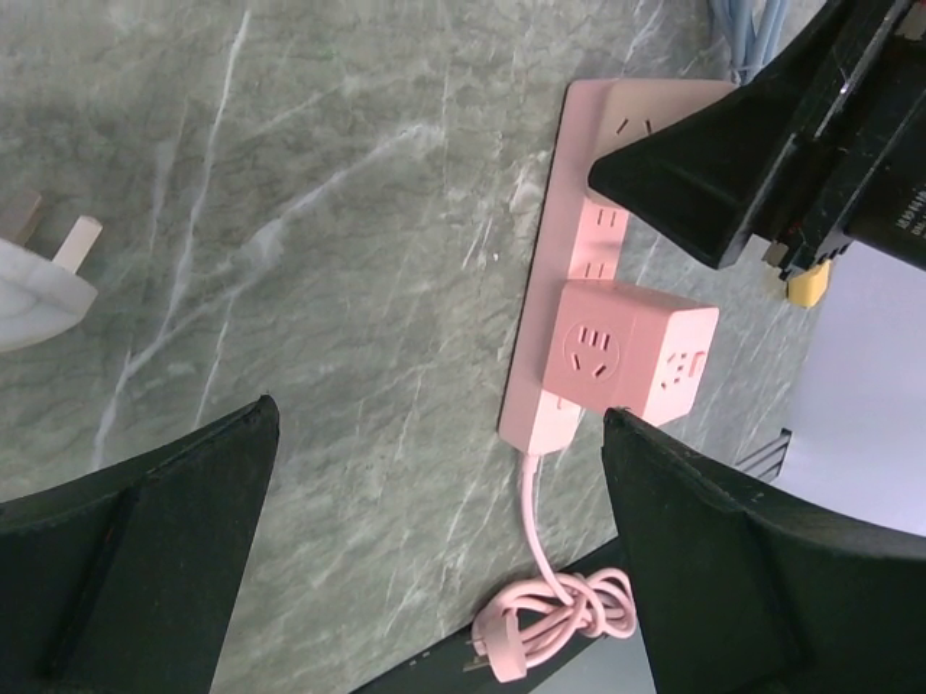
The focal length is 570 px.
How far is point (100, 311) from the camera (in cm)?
18.0
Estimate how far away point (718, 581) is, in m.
0.082
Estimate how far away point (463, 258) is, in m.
0.276
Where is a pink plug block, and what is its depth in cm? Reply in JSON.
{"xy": [631, 343], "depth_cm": 26.1}
